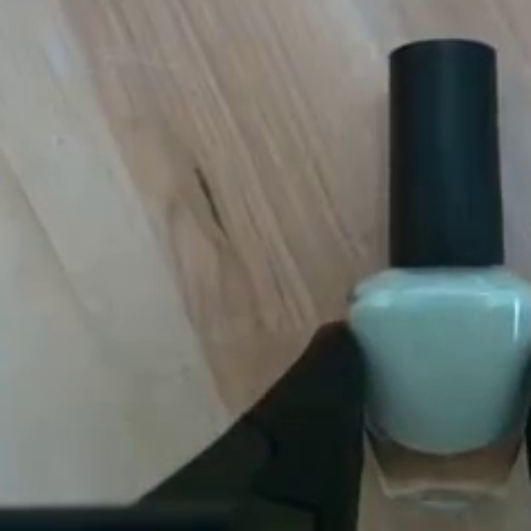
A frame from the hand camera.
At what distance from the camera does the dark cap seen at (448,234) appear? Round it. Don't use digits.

nine centimetres

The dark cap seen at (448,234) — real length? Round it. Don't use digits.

three centimetres

